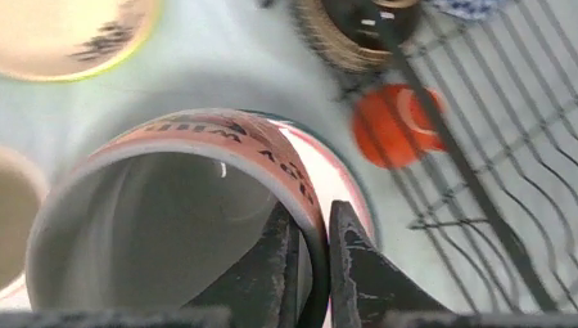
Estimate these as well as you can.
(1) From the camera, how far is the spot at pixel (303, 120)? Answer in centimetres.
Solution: Looks like 44.8 centimetres.
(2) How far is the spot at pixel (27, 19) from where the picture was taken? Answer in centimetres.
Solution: Roughly 38.9 centimetres.
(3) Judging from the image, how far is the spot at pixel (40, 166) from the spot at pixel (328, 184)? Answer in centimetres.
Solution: I get 19.9 centimetres.
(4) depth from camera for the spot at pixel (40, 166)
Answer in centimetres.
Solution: Roughly 38.1 centimetres from the viewpoint.
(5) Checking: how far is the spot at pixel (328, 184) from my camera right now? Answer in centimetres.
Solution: The spot at pixel (328, 184) sits about 41.4 centimetres away.
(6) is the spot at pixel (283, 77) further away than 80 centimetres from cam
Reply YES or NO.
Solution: NO
